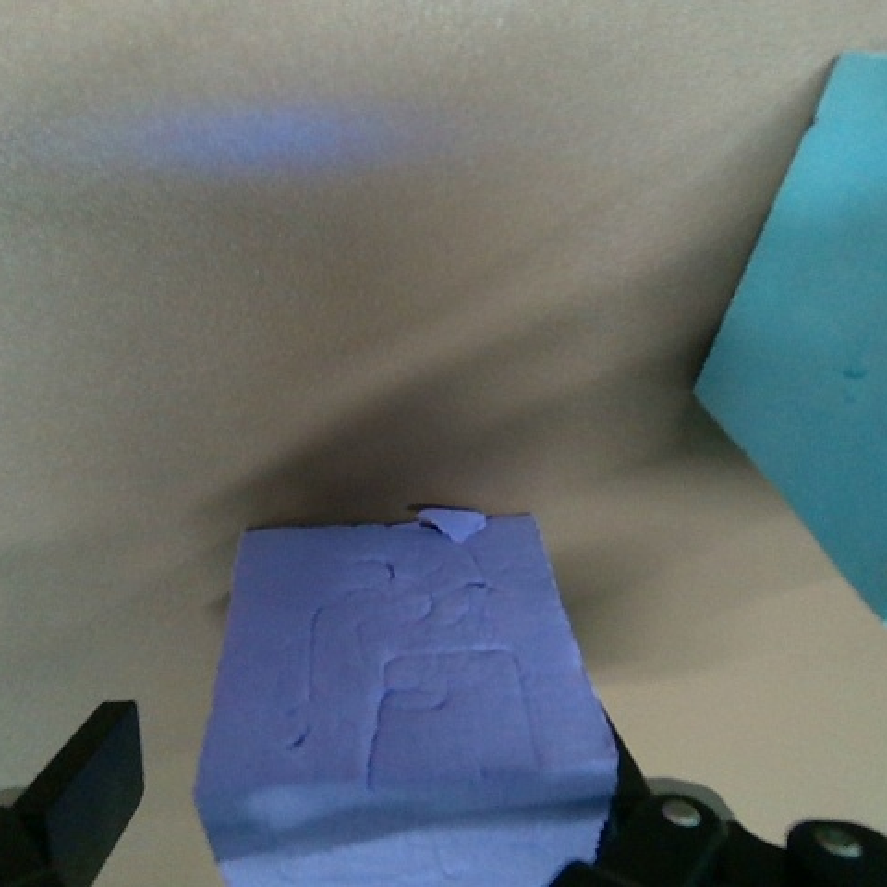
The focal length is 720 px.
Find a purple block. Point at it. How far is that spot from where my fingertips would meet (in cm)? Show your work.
Where the fingertips would meet: at (352, 706), depth ≈ 16.4 cm
Purple block: at (409, 729), depth ≈ 10.9 cm
Forward = object depth - fingertip depth = 10.9 - 16.4 = -5.5 cm
Right of the fingertips ≈ 1.2 cm
Down from the fingertips ≈ -1.7 cm
Distance = √(forward² + right² + down²) = √((-5.5)² + 1.2² + (-1.7)²) = 5.9 cm
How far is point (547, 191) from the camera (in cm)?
11.5
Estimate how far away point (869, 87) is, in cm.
10.0
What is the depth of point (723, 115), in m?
0.109
